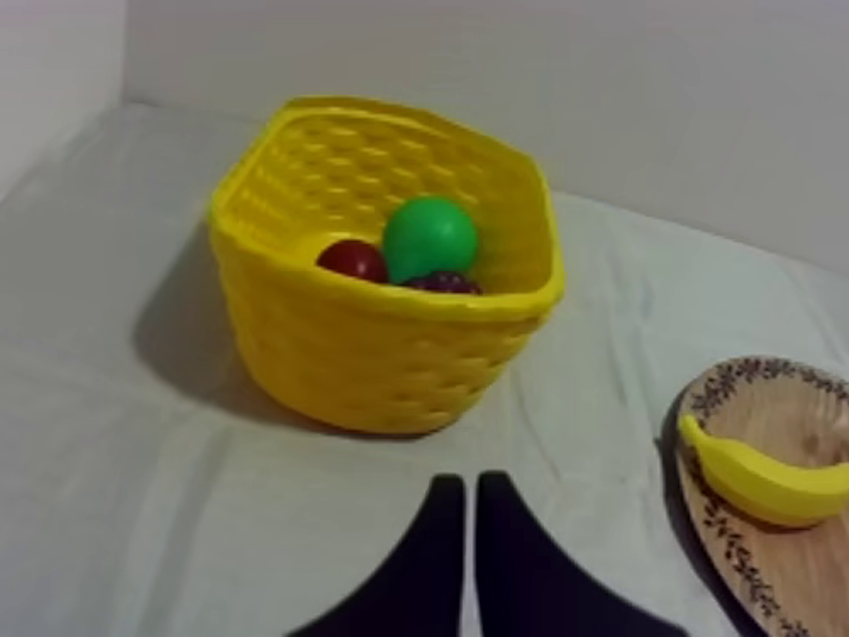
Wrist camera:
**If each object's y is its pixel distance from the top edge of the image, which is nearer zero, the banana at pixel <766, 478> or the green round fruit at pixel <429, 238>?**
The green round fruit

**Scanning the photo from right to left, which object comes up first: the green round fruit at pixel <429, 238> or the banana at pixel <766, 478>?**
The banana

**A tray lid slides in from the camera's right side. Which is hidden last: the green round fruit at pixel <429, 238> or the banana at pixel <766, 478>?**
The green round fruit

